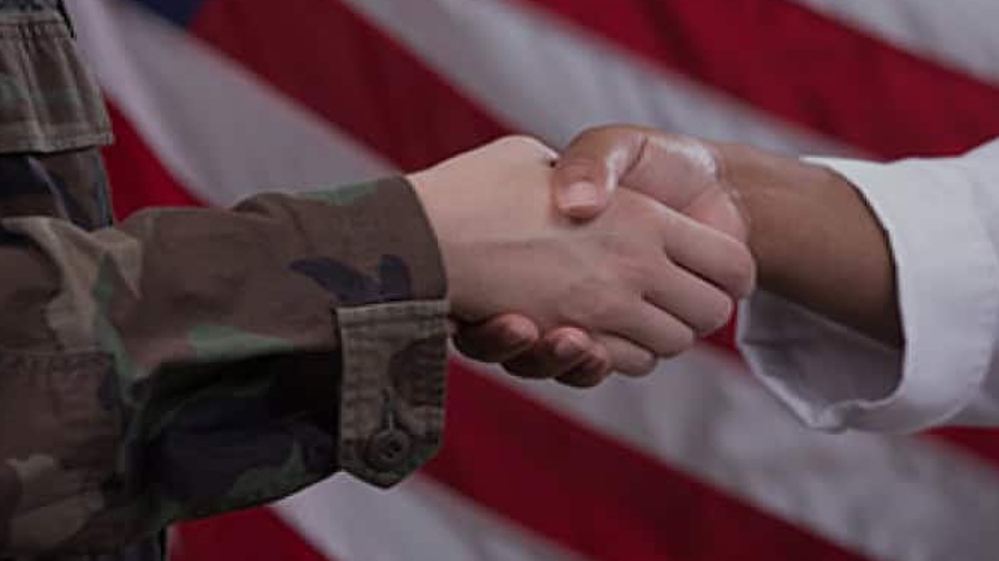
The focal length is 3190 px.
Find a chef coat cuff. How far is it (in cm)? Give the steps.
Pixel: (927, 313)
Opposite edges: (811, 424), (962, 184)
Size in pixels = √((962 - 811)² + (424 - 184)²) = 284 px
Real size ≈ 13.7 cm
Distance = focal length × real size / size in pixels = 3190 × 13.7 / 284 = 153.9 cm
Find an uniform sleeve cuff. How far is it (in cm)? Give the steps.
Pixel: (394, 343)
Opposite edges: (387, 486), (397, 178)
Size in pixels = √((397 - 387)² + (486 - 178)²) = 308 px
Real size ≈ 11.9 cm
Distance = focal length × real size / size in pixels = 3190 × 11.9 / 308 = 123.2 cm
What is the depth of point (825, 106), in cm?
178.7
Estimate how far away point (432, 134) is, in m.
1.791
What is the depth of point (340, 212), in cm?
123.1
